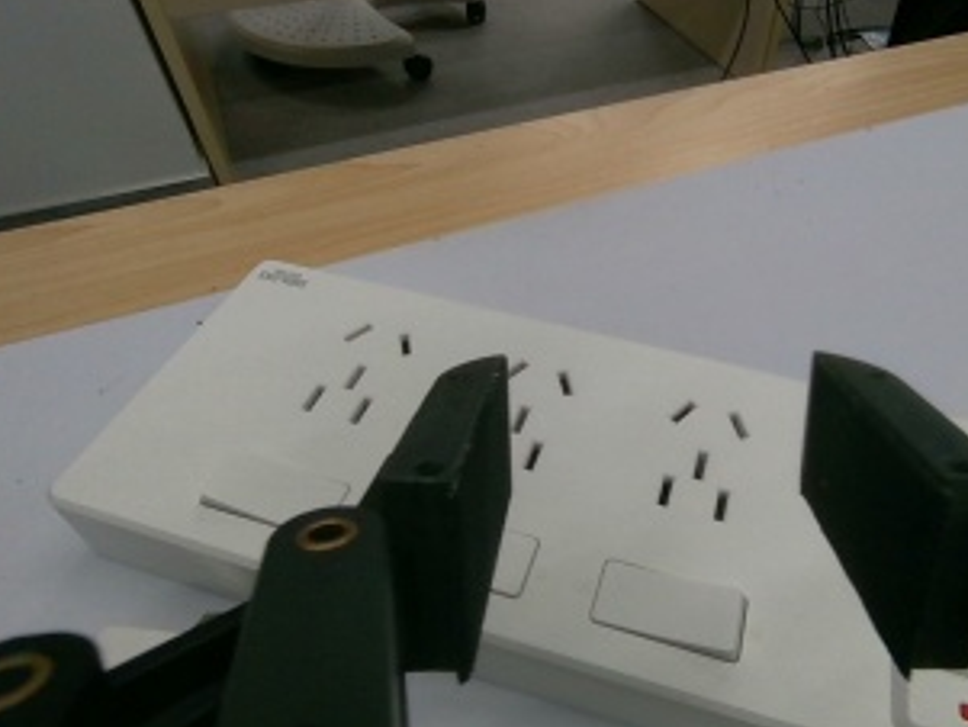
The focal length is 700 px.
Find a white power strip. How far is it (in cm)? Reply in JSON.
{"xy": [676, 619], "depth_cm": 13.6}
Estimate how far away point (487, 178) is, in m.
0.316
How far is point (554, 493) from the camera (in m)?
0.156
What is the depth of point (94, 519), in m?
0.150
